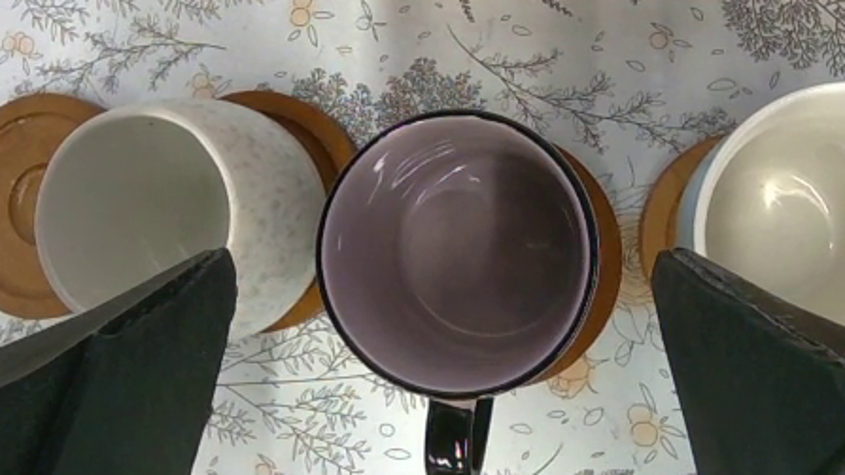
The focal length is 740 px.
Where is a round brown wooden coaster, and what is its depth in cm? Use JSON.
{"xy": [0, 161], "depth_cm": 36.2}
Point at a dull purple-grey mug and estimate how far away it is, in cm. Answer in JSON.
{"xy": [460, 260], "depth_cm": 31.1}
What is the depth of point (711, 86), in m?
0.31
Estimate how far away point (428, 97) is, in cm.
33.2
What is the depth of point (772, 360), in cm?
9.6
